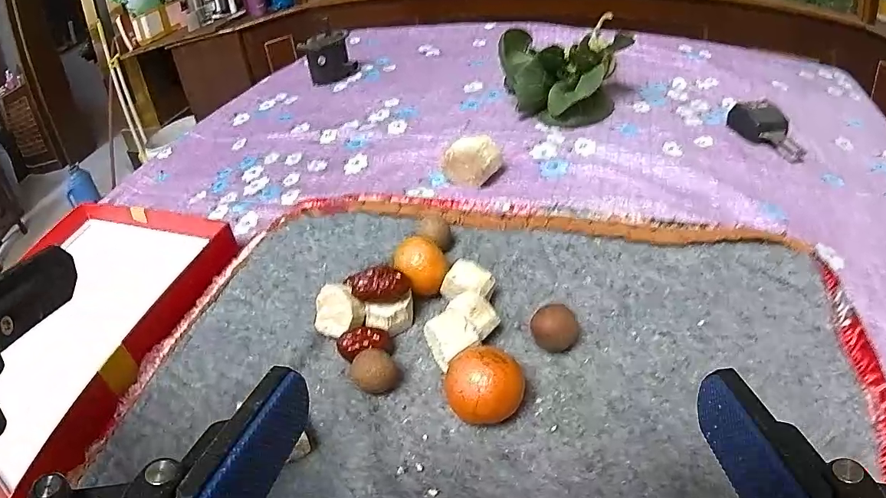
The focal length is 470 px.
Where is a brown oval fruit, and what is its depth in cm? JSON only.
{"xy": [554, 325], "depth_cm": 21.7}
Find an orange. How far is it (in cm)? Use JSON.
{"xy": [486, 384], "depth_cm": 18.5}
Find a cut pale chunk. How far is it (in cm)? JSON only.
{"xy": [341, 311], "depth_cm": 23.3}
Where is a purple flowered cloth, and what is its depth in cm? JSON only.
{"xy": [664, 155], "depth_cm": 37.3}
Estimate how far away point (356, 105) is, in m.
0.512
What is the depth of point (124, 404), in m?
0.198
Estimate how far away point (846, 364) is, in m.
0.192
